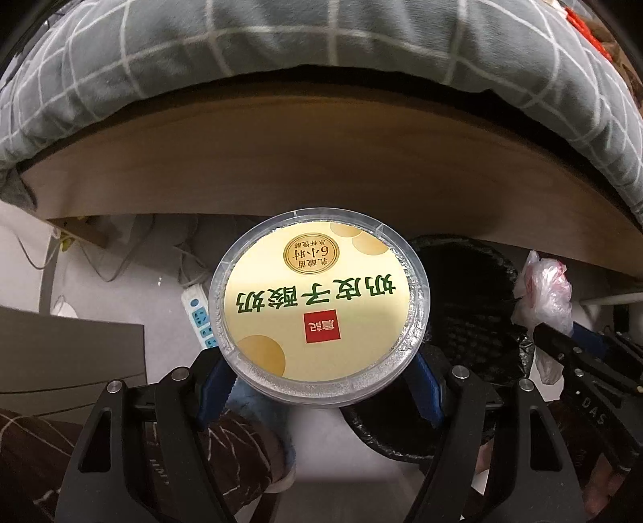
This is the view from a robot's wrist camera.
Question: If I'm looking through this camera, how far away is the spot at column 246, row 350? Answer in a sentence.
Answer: I'd estimate 3.1 inches.

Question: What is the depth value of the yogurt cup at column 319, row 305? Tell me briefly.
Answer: Roughly 3.4 inches.

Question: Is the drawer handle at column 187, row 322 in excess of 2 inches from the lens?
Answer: No drawer handle in view, so I can't say.

